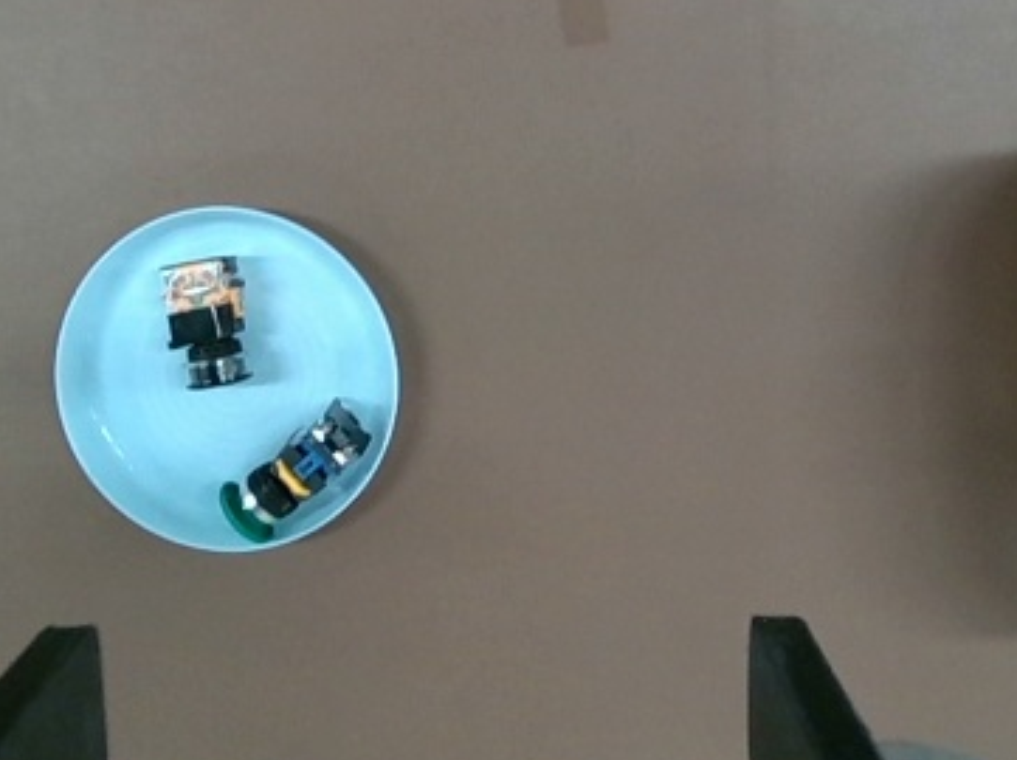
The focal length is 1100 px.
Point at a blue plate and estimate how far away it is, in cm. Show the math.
Position in the image: (159, 443)
Endpoints: (57, 380), (398, 380)
Span in pixels = 398 - 57 = 341 px
Physical span: about 18.4 cm
Distance from the camera = focal length * physical span / span in pixels = 1100 * 18.4 / 341 = 59.4 cm
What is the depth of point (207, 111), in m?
0.585
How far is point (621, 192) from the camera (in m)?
0.571
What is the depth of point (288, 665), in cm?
60.3
